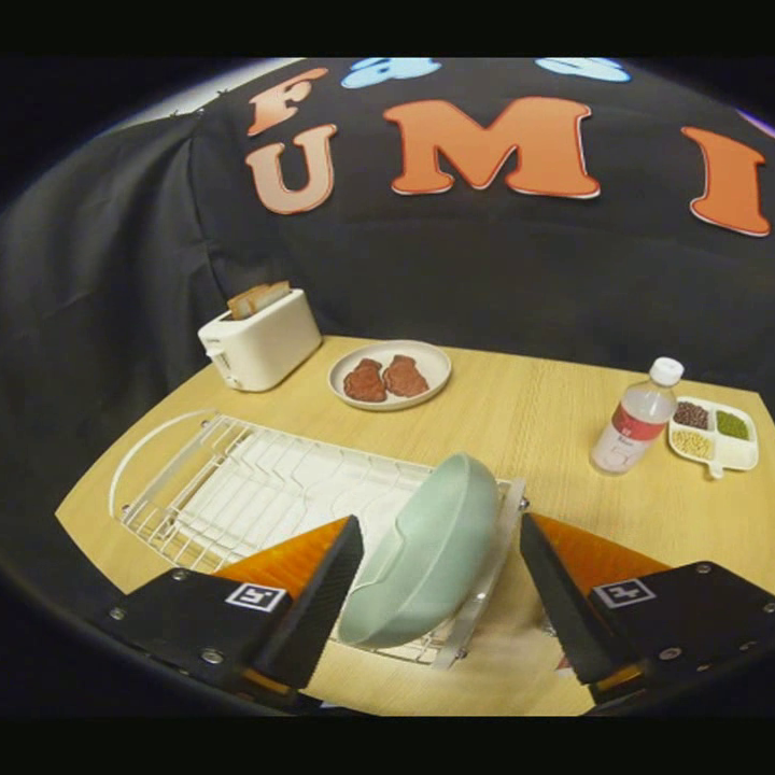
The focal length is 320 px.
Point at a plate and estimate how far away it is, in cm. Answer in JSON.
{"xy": [433, 362], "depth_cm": 51.7}
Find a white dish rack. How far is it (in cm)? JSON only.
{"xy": [255, 482], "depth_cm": 37.9}
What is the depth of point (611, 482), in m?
0.360
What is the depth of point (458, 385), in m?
0.495
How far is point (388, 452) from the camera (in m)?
0.418
